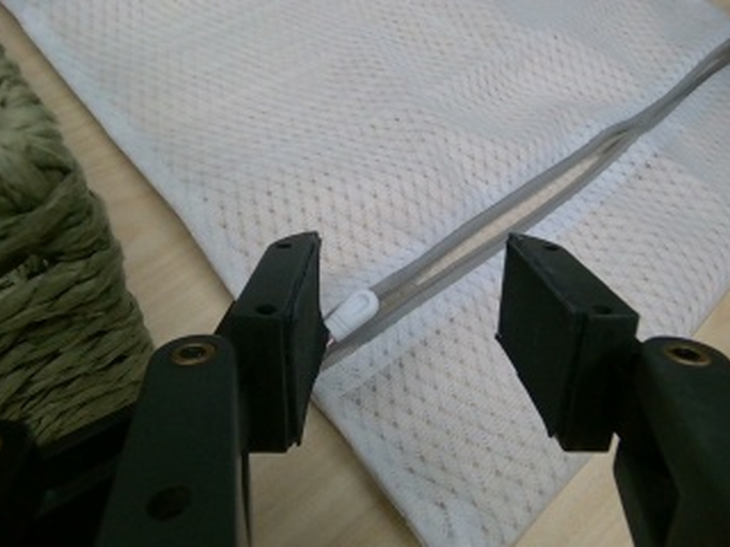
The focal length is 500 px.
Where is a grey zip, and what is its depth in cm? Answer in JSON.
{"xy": [407, 290], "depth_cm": 18.6}
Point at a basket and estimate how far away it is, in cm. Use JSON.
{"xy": [23, 336], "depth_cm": 6.8}
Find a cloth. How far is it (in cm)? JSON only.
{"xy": [350, 119], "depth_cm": 23.3}
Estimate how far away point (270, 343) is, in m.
0.080
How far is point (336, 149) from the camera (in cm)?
22.0
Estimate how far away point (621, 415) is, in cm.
8.0
